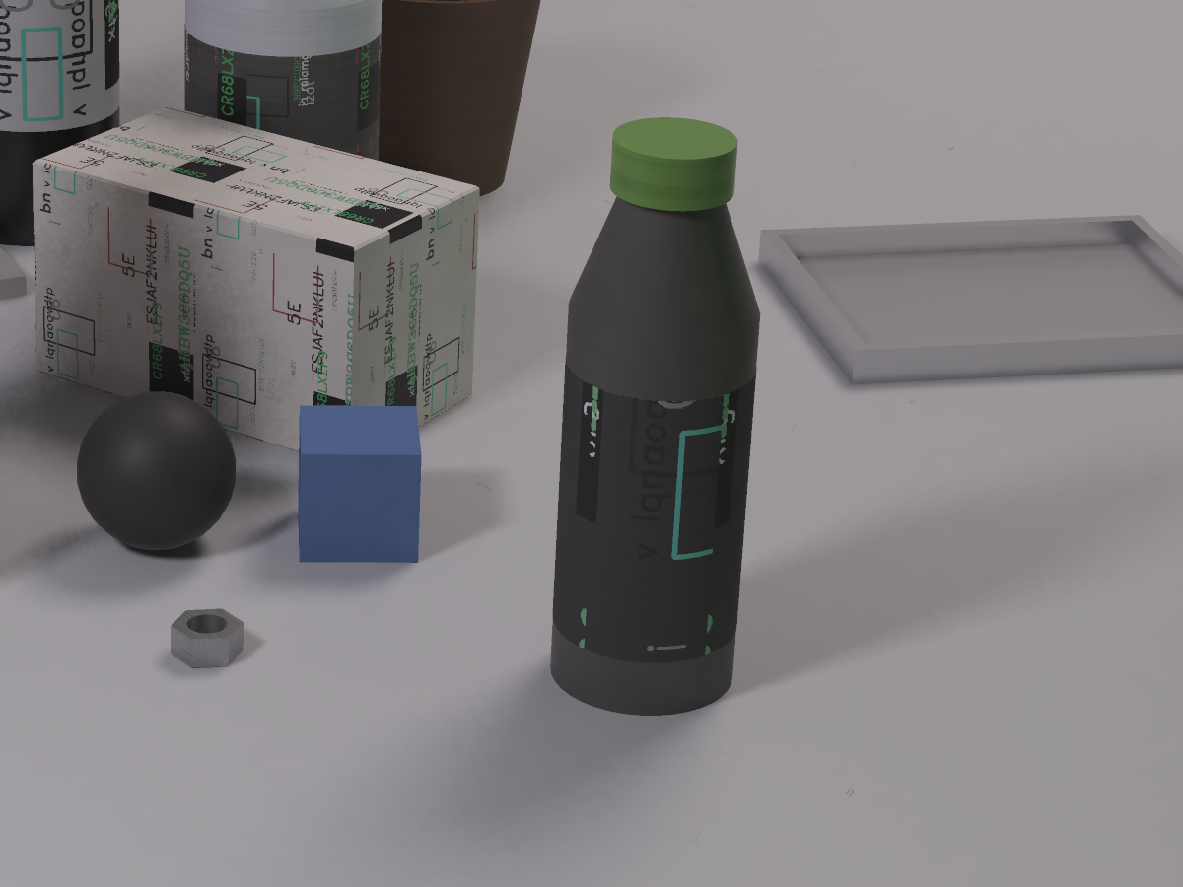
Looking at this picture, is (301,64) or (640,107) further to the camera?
(640,107)

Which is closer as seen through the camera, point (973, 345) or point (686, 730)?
point (686, 730)

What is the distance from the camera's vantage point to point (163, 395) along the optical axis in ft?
2.935

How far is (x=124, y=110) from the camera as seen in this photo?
1.233m

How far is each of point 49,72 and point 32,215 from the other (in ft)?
0.163

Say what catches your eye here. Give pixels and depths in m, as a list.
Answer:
- ball (156, 470): 0.880 m
- nut (206, 638): 0.843 m

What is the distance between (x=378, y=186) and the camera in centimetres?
97.7

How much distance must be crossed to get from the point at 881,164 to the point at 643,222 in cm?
44.1

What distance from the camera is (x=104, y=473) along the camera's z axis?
0.883 metres

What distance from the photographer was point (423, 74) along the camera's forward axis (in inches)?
44.69

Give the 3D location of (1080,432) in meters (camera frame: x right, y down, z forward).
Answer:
(0.148, -0.003, 1.009)

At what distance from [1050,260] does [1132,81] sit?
21.9cm

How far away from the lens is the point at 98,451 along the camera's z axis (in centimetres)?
88.6

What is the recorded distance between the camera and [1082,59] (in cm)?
134.8

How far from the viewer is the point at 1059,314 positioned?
1086 mm

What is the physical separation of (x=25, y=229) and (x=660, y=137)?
367 mm

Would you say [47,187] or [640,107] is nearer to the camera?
[47,187]

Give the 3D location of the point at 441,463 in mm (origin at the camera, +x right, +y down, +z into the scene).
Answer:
(-44, 6, 965)
